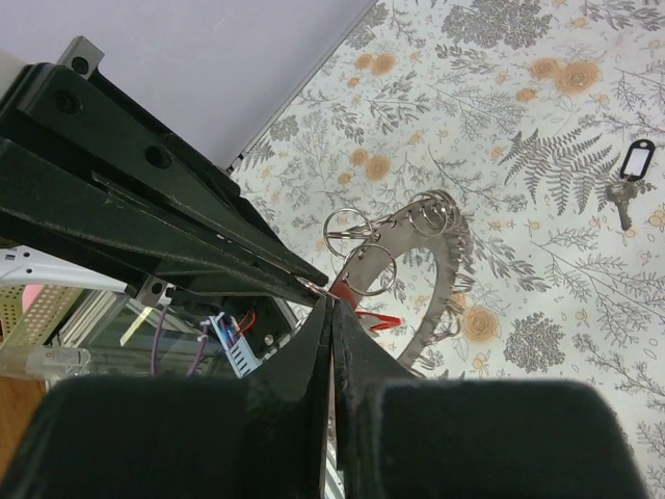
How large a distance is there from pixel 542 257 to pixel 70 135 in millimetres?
441

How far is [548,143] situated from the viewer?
1.547 feet

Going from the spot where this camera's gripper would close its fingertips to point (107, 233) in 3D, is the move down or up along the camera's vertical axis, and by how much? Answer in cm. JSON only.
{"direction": "up", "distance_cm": 2.6}

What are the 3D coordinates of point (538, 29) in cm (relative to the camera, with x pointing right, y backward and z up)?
(26.1, -51.8, 28.9)

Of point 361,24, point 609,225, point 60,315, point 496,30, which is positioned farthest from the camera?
point 60,315

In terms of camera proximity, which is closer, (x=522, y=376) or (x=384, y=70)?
(x=522, y=376)

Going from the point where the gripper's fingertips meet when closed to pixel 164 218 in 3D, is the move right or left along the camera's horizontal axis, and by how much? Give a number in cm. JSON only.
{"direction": "left", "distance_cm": 6.3}

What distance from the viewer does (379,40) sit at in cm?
65.5

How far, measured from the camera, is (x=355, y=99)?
0.646 meters

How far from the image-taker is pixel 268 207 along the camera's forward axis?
68.1 cm

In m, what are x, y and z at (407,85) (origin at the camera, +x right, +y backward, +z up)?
(0.106, -0.601, 0.250)

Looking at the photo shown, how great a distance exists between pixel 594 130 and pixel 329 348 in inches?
18.97

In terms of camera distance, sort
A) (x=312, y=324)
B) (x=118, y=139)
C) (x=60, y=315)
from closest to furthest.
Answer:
(x=312, y=324) → (x=118, y=139) → (x=60, y=315)

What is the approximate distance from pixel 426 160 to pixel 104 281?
0.433 m

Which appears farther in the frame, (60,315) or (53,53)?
(60,315)

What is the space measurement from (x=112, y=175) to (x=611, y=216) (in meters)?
0.456

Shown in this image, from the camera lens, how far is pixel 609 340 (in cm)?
39.0

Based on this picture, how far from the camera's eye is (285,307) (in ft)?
1.991

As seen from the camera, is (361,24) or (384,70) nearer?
(384,70)

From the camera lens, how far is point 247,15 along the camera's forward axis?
0.659 metres

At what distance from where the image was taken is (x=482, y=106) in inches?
20.81

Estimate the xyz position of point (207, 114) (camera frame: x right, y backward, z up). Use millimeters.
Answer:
(-235, -738, 254)

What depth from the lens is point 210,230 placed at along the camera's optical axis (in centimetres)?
15.8

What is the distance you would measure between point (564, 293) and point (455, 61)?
352 mm

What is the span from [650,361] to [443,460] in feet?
1.471

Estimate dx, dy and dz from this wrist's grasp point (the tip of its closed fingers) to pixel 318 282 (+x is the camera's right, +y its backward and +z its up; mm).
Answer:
(-6, -15, 7)

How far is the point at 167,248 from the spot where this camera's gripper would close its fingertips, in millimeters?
65
